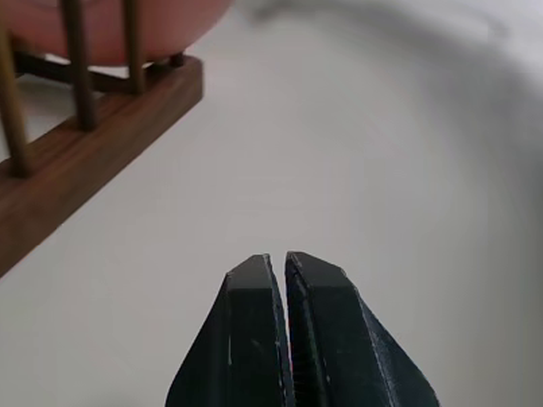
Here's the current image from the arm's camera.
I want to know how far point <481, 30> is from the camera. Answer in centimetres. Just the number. 41.9
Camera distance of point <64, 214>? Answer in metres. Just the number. 0.204
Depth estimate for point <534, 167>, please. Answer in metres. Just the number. 0.263
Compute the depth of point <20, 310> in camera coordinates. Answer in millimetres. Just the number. 163
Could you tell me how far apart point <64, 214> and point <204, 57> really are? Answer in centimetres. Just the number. 17.1
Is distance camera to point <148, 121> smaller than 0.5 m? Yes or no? Yes
